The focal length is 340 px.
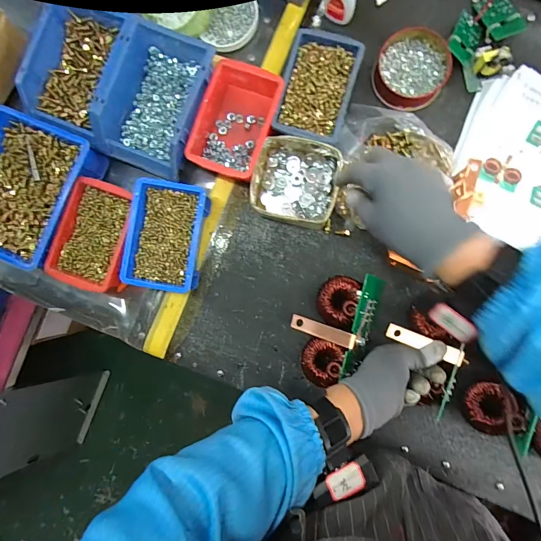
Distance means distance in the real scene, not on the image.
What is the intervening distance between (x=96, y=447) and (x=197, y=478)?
4.035 ft

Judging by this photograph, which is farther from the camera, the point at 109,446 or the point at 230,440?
the point at 109,446

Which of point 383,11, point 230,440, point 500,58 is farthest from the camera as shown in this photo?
point 383,11

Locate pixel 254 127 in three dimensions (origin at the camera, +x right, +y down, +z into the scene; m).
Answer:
(-0.024, -0.212, 0.502)

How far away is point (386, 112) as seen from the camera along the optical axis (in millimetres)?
455

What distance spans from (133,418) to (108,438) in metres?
0.109

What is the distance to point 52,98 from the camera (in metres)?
0.493

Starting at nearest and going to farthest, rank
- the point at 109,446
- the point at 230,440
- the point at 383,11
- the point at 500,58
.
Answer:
1. the point at 230,440
2. the point at 500,58
3. the point at 383,11
4. the point at 109,446

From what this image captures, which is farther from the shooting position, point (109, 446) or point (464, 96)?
point (109, 446)

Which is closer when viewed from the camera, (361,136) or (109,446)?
(361,136)

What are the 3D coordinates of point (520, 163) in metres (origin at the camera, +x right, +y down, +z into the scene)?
(0.355, -0.152, 0.479)

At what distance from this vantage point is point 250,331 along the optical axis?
1.653ft

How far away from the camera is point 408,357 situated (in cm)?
39.7

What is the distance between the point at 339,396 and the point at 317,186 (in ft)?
0.942

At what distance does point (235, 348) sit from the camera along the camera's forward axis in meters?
0.504

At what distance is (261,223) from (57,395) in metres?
1.042

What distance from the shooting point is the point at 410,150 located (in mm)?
484

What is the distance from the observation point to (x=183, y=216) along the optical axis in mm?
473

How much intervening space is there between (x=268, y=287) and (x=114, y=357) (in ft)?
3.150

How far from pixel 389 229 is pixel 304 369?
0.793 feet

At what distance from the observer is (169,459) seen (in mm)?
266

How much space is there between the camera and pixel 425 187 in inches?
12.34

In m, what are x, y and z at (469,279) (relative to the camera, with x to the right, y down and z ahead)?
(0.162, 0.008, 0.275)
